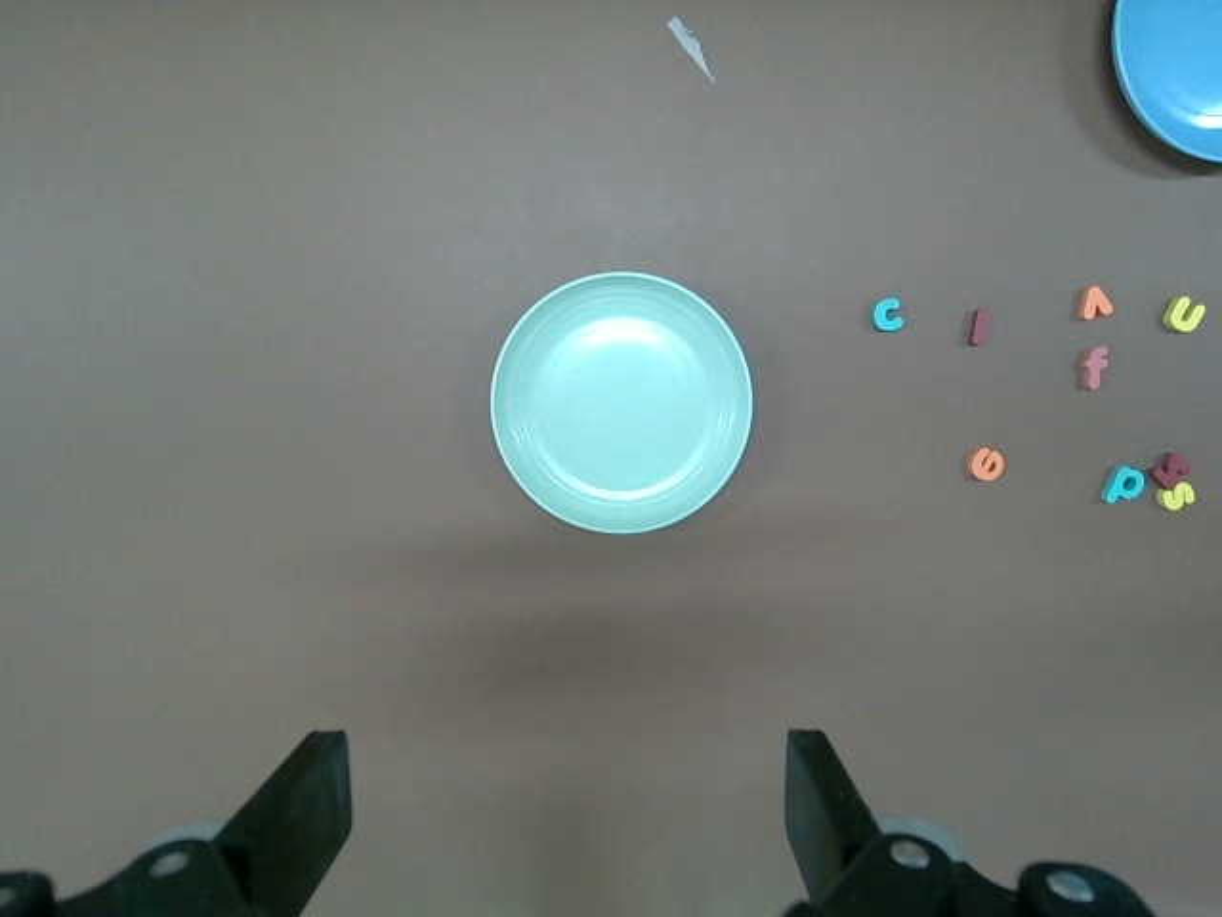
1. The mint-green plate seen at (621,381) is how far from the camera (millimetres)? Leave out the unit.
574
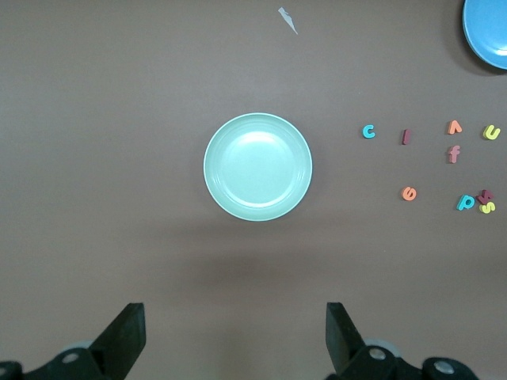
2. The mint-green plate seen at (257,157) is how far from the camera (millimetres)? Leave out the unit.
574
